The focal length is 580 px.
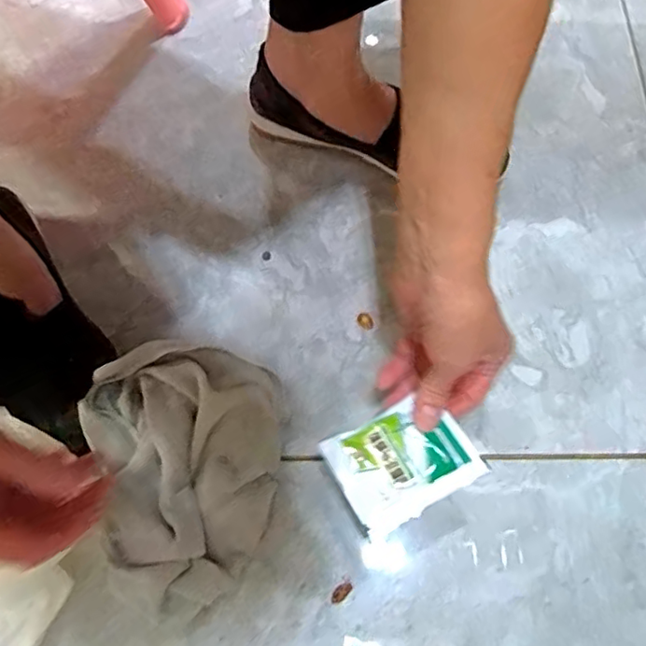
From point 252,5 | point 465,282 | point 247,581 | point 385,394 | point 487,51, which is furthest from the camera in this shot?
point 252,5

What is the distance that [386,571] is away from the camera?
1.385 feet

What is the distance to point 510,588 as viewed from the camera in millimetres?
414

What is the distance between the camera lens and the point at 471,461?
37.7 cm

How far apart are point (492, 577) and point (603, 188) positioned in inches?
14.10

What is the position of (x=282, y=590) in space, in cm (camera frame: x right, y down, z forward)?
(-3.0, 19.5, 42.1)

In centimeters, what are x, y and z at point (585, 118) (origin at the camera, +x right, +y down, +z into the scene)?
(25.6, -20.0, 56.2)

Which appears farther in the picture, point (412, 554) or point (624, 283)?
point (624, 283)

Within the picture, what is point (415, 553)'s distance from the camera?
1.396ft

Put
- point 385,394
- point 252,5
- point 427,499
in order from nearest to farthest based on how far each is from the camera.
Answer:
1. point 427,499
2. point 385,394
3. point 252,5

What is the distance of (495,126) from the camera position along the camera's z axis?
303 millimetres

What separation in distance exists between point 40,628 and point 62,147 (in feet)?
1.386

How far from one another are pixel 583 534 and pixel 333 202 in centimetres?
34.4

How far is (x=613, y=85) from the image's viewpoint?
0.574 meters

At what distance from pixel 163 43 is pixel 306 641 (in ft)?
1.915

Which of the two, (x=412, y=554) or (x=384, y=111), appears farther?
(x=384, y=111)

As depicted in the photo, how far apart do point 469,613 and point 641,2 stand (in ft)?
2.057

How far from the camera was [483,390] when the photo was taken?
39.2cm

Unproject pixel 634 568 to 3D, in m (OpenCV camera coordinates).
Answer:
(0.228, 0.179, 0.421)

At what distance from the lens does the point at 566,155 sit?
0.545m

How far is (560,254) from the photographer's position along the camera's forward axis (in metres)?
0.507

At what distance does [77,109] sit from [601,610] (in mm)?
642
